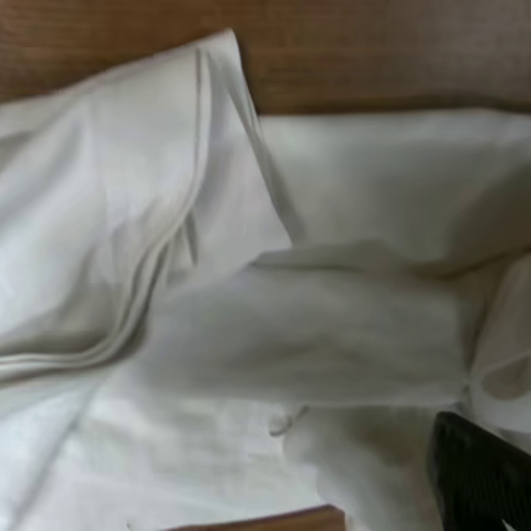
the white fabric near x=106, y=270 offset from the jaw tips along pointing direction (m): 0.07
the white fabric near x=106, y=270 left/right from fingers (m): left: 0.03
